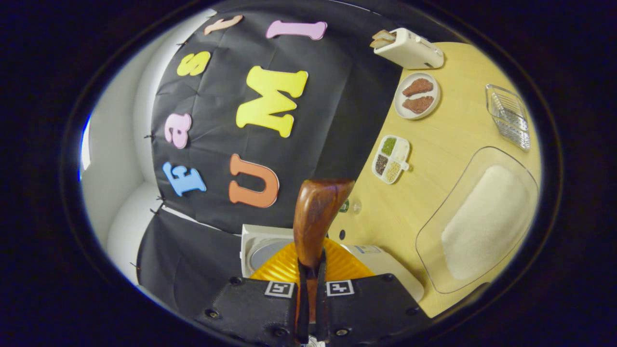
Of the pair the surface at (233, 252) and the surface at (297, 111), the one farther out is the surface at (233, 252).
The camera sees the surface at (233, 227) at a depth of 31.2 inches.
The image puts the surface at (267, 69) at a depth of 20.5 inches.
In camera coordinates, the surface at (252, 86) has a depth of 22.3 inches.
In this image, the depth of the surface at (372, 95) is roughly 22.1 inches.
